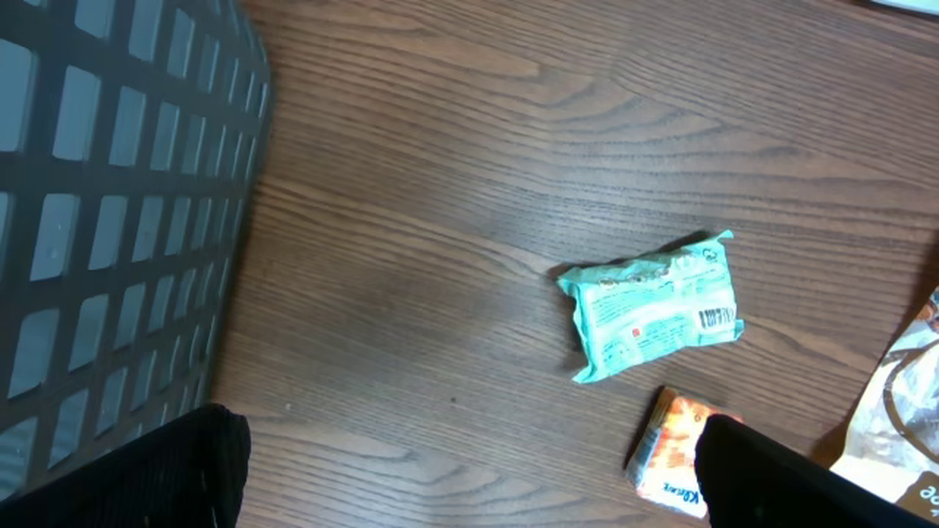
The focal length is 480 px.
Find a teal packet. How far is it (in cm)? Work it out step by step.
Location: (656, 302)
Edge pixels: (577, 326), (731, 288)
Span in pixels = √((731 - 577)² + (326 - 288)²) = 159 px
Physical span ≈ 10.8 cm
Distance = focal length × physical span / span in pixels = 480 × 10.8 / 159 = 32.6 cm
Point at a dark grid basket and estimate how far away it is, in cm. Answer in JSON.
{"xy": [135, 75], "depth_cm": 15.7}
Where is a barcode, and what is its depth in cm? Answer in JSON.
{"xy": [715, 317], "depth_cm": 31.9}
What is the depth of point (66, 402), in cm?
16.2
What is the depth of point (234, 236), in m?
0.288
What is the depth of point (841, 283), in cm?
33.9
